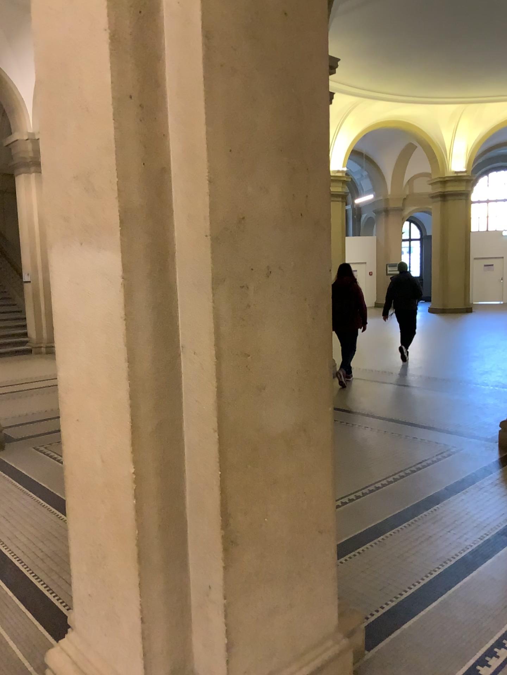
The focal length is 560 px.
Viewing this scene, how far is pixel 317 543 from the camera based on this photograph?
78.9 inches

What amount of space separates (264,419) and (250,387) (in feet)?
0.41

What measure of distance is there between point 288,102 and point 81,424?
1266mm

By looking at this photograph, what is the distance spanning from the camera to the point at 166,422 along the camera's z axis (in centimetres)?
181

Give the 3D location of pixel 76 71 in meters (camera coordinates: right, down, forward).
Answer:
(-0.53, -0.79, 1.70)

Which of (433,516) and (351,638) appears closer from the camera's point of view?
(351,638)

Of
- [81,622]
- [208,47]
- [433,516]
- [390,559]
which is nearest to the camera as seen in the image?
[208,47]

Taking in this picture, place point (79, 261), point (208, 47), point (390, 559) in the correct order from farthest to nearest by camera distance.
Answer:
1. point (390, 559)
2. point (79, 261)
3. point (208, 47)

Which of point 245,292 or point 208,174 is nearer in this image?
point 208,174

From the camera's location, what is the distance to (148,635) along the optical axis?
178 centimetres

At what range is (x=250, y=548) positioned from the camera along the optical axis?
5.90ft

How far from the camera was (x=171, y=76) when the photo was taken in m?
1.64

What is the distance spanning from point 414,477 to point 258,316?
3.01 metres

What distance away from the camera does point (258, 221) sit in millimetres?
1745

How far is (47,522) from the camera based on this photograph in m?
3.70

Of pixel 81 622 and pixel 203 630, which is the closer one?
pixel 203 630

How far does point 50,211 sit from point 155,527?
1156 mm

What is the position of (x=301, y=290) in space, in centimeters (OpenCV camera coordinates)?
(16, -13, 186)

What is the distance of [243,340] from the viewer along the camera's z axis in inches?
68.3

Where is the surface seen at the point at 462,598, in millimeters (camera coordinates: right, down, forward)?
(1018, 1305, 2727)

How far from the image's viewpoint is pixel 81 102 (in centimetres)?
170

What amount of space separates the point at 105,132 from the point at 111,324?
22.3 inches

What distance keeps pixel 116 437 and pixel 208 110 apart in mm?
1024
